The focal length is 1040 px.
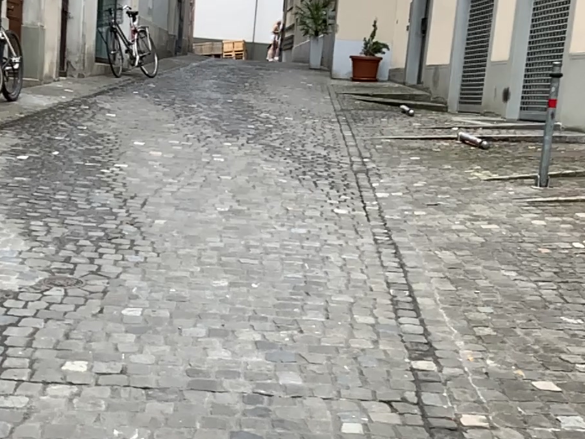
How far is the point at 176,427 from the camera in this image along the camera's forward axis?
3016 millimetres

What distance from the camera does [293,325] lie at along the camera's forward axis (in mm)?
4021

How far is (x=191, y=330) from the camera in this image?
3858 millimetres

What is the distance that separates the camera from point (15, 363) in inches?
133

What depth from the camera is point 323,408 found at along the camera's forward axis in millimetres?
3244

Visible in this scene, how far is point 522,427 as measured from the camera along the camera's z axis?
10.6 feet

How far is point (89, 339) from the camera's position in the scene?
12.0 feet
